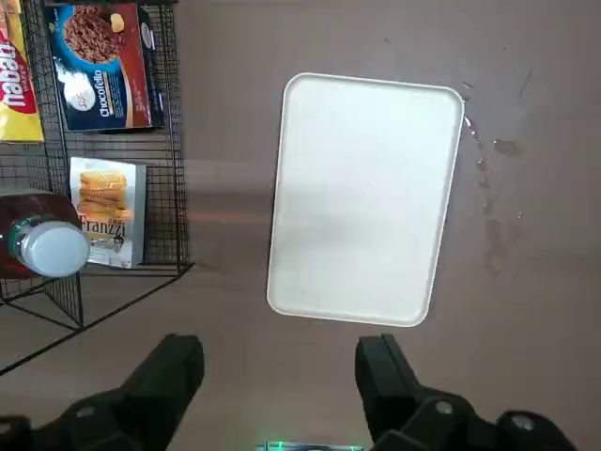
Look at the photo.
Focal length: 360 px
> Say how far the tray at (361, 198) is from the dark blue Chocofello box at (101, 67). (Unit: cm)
40
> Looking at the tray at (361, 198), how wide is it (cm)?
27
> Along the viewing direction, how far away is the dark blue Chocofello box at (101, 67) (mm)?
477
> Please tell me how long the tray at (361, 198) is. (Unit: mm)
382
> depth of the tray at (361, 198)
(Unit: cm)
57
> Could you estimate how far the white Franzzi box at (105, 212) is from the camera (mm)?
532
